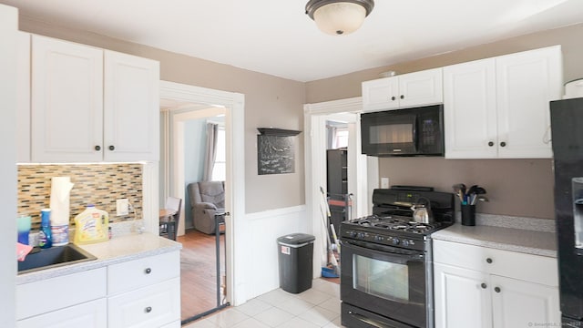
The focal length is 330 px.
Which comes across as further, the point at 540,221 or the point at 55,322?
the point at 540,221

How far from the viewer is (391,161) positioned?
3.37 m

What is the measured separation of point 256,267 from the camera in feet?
11.7

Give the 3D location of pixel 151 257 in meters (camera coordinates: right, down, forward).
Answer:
(-0.89, 0.59, 2.10)

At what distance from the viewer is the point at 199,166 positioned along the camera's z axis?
7.00 m

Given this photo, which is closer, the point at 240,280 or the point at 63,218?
the point at 63,218

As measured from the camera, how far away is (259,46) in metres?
2.80

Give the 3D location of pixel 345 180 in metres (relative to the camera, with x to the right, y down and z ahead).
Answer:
(0.84, 0.26, 5.13)

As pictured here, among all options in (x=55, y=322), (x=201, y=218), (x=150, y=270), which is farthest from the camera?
(x=201, y=218)

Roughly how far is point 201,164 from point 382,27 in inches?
212

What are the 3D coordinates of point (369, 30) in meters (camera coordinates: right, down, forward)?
(0.58, -1.00, 2.47)

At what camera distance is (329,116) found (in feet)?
13.9

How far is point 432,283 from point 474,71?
165 centimetres

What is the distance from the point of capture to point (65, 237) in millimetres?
2199

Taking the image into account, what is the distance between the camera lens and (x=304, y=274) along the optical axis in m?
3.65

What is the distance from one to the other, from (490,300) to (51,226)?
296 cm

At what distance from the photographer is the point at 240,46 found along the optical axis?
9.16 ft

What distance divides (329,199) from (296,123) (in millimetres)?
1697

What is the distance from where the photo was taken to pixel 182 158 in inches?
256

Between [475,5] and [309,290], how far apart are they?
3.06 m

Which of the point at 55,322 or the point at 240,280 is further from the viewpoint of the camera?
the point at 240,280

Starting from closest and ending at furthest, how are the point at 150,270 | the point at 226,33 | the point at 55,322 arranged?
1. the point at 55,322
2. the point at 150,270
3. the point at 226,33

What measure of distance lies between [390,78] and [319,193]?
65.7 inches
